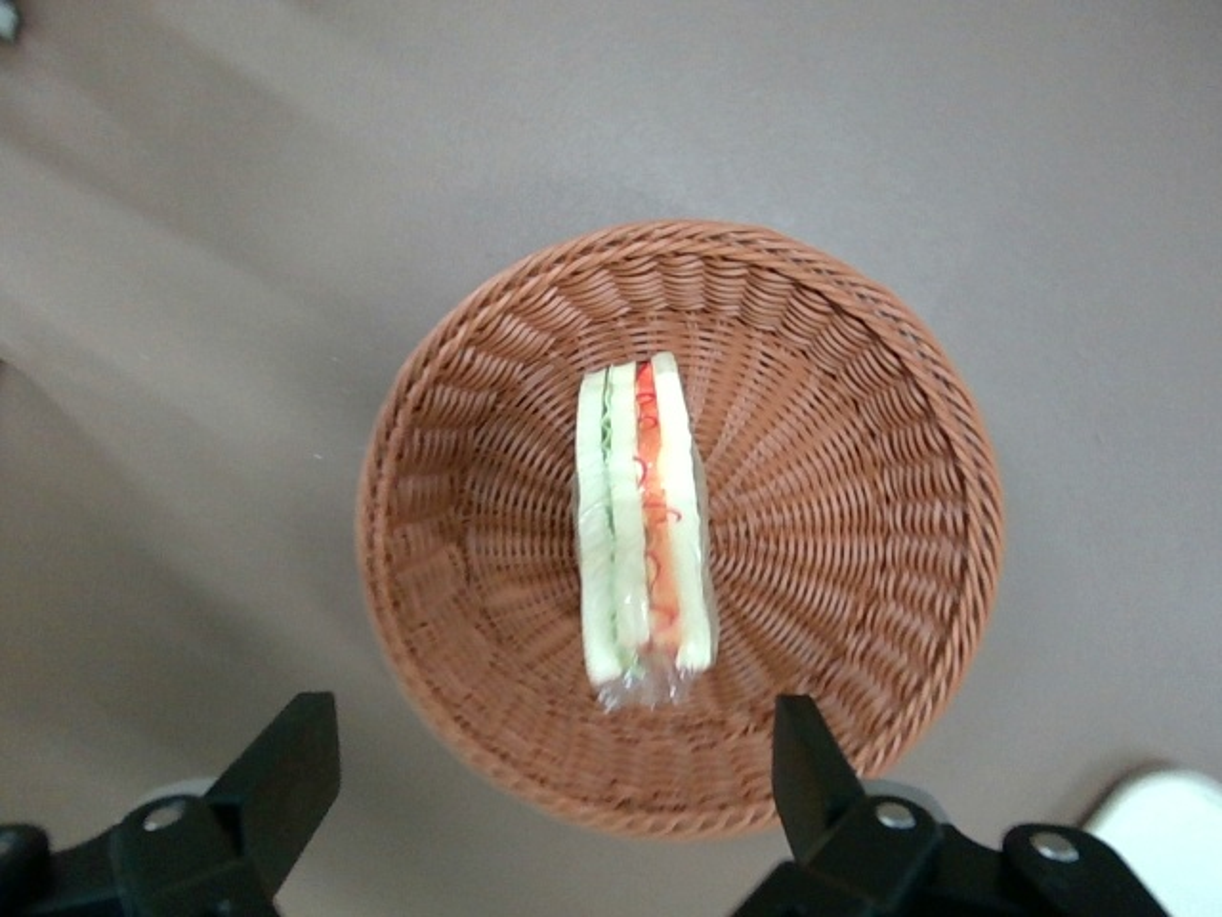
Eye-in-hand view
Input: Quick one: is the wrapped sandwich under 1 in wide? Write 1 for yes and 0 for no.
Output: 0
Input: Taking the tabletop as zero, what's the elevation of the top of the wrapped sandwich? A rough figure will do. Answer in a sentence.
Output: Measured up from the tabletop, the highest point of the wrapped sandwich is at 5 in.
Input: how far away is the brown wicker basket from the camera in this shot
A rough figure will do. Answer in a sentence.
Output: The brown wicker basket is at a depth of 15 in.
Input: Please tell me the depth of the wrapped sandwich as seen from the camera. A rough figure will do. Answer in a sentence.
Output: The photo places the wrapped sandwich at a depth of 11 in.
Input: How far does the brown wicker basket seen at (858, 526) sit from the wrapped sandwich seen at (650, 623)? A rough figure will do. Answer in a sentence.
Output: The wrapped sandwich seen at (650, 623) and the brown wicker basket seen at (858, 526) sit about 6 in from each other.
